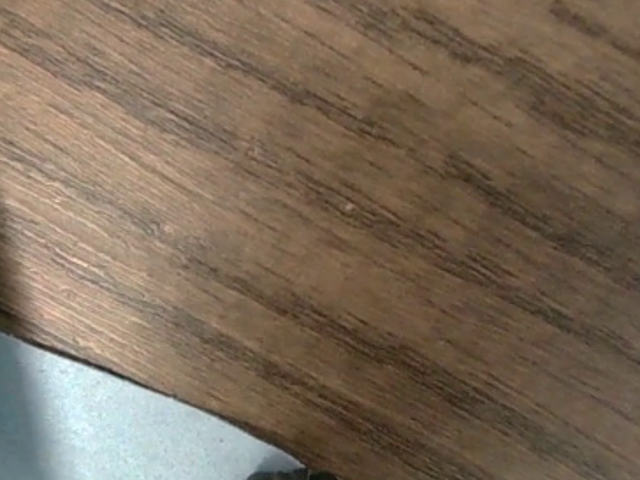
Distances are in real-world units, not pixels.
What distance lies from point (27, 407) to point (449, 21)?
7.4 cm

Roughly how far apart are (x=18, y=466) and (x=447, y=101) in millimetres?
76

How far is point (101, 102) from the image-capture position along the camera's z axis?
8.2cm

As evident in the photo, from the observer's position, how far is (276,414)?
0.092 m

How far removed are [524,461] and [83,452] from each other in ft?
0.199

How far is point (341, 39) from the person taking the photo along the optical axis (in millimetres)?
80

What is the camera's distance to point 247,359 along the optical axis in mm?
90

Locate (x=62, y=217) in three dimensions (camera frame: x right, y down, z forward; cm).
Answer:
(-3.3, -0.3, 8.6)

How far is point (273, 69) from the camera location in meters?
0.081

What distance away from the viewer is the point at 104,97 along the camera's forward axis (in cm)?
8.2

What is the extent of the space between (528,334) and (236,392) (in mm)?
39

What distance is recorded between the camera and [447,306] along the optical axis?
0.288 feet

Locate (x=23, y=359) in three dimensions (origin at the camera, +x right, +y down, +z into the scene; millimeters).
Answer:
(-40, 16, 90)

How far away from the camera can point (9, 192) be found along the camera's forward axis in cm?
8.5

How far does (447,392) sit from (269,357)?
0.078 ft

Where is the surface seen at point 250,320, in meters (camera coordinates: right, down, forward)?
(-0.009, 0.011, 0.089)

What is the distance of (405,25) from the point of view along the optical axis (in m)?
0.080

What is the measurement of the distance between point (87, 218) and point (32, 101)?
0.016 meters
